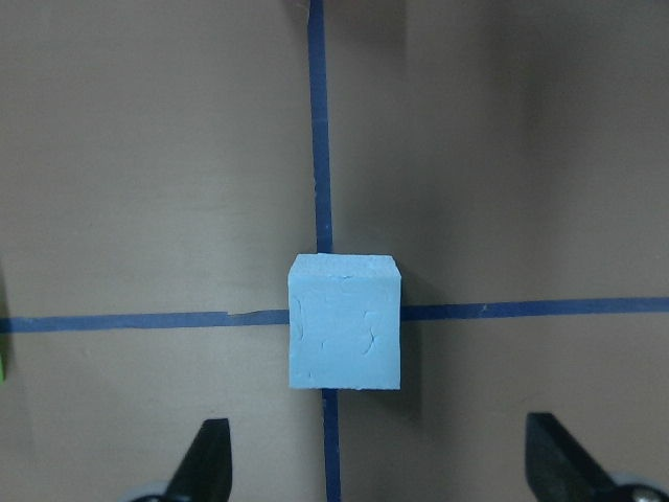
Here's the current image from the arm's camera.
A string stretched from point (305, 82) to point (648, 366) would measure 271mm.
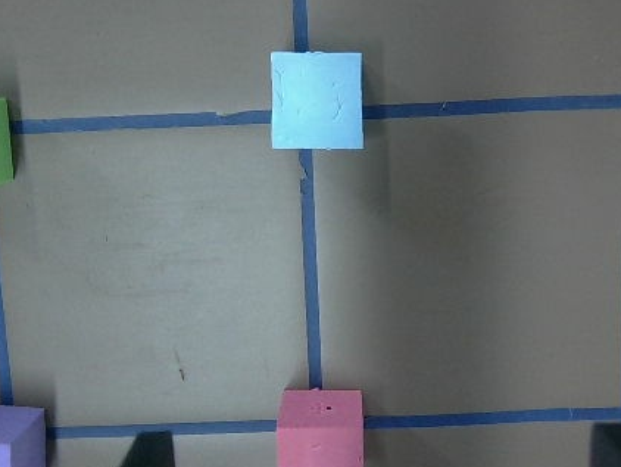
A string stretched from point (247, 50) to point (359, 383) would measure 266mm.
